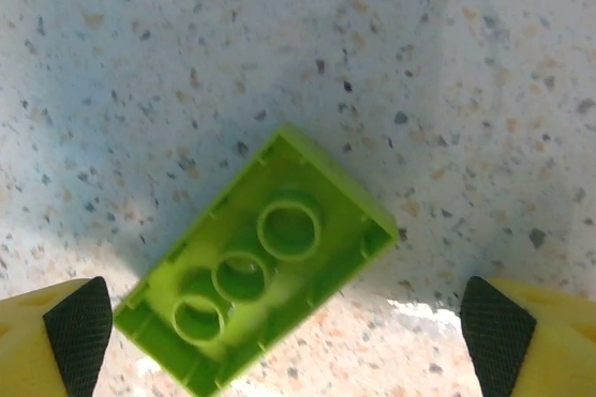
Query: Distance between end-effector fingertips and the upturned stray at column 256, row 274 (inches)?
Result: Approx. 0.3 inches.
